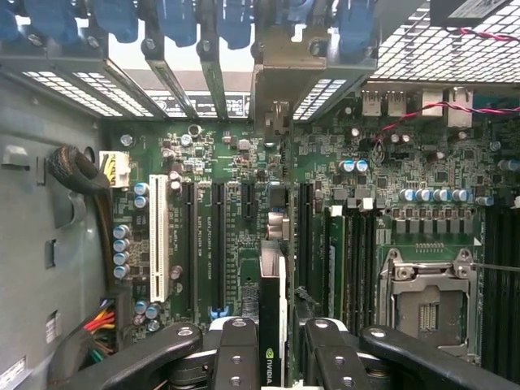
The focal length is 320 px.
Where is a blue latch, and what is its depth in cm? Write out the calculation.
Location: (178, 15)
Edge pixels: (160, 23), (196, 23)
Apparent size = 196 - 160 = 36 px
True size ≈ 1.2 cm
Distance from the camera = focal length × true size / apparent size = 320 × 1.2 / 36 = 10.7 cm
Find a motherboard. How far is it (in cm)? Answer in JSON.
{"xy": [244, 187], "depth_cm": 21.9}
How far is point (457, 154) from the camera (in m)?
0.237
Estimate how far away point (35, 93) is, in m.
0.150
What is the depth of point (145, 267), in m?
0.227
